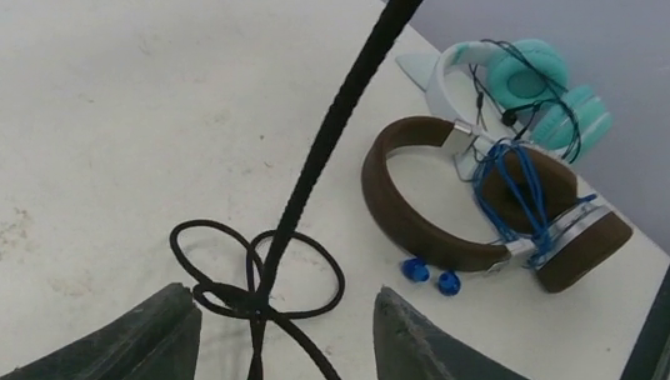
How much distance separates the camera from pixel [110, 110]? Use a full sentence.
From where the picture was taken, pixel [110, 110] is about 39.3 cm away.
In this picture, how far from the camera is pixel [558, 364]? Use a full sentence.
Seen from the camera, pixel [558, 364] lies at a depth of 42.4 cm.
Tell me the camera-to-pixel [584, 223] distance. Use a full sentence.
From the viewpoint of this photo, pixel [584, 223] is 44.1 cm away.
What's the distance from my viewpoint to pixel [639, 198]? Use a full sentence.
The range from the camera to pixel [639, 198] is 65.1 cm.
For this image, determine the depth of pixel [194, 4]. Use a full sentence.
Pixel [194, 4] sits 51.9 cm from the camera.
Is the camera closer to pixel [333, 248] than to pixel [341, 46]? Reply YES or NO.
YES.
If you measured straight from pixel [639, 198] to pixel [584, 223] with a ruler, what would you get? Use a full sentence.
The real-world distance between pixel [639, 198] and pixel [584, 223] is approximately 26.2 cm.
